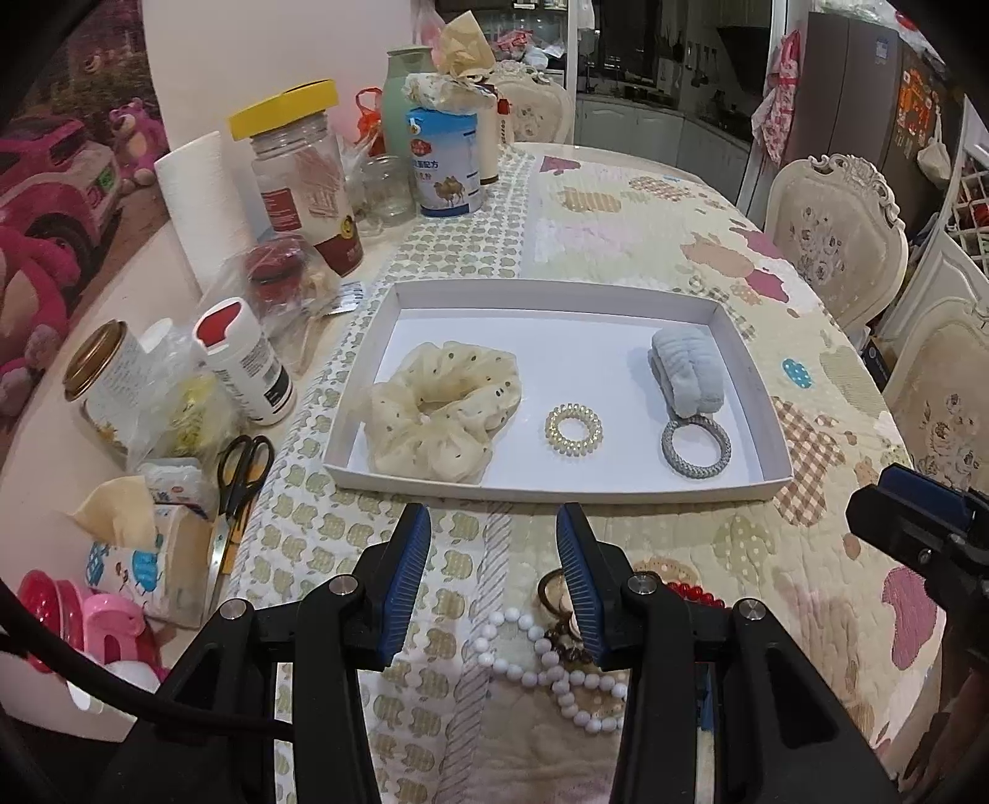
Input: Name the wider object in real life: the shallow white cardboard tray at (578, 339) or the cream scrunchie. Format: JSON
Output: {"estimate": "shallow white cardboard tray"}
Input: Horizontally, relative to the white bottle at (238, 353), is the shallow white cardboard tray at (578, 339) left or right in the picture? Format: JSON
Output: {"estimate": "right"}
Input: Someone wants to drag the white bottle to the cream scrunchie. Do they drag it right or left in the picture? Format: JSON
Output: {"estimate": "right"}
